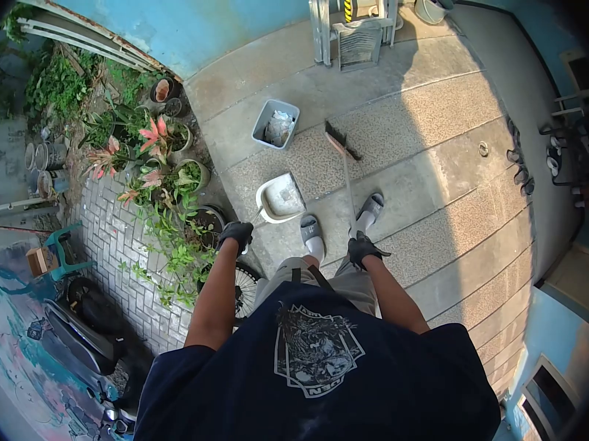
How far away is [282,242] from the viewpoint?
139.0 cm

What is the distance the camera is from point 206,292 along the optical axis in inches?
16.34

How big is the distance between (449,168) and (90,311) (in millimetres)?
3030

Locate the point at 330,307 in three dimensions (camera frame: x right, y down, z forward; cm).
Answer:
(7.5, 17.9, 44.3)

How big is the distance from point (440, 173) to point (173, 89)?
1963 millimetres

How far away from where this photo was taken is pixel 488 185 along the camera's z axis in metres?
1.190

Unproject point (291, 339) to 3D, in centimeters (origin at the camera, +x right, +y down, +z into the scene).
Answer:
(-0.2, 18.6, 32.0)

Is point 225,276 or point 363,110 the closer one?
point 225,276

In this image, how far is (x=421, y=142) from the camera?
1.216 m

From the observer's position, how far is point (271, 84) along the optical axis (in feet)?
4.207

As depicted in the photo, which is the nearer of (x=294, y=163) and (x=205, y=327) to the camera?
(x=205, y=327)

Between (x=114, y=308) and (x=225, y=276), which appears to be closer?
(x=225, y=276)

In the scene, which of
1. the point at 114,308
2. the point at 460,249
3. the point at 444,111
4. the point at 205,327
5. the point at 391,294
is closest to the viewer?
the point at 205,327

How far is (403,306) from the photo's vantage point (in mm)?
418

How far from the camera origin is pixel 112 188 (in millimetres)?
1551

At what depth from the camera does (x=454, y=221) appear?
1.270 metres

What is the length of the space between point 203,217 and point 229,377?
4.273 ft

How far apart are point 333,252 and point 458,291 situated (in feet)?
3.512

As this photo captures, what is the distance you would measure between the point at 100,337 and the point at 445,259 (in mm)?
2849

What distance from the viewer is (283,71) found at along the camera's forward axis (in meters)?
1.259

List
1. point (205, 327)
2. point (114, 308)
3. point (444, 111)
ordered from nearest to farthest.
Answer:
point (205, 327), point (444, 111), point (114, 308)

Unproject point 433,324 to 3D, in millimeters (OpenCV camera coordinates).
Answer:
(1149, 834, 1446)

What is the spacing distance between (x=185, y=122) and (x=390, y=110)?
1.441 metres
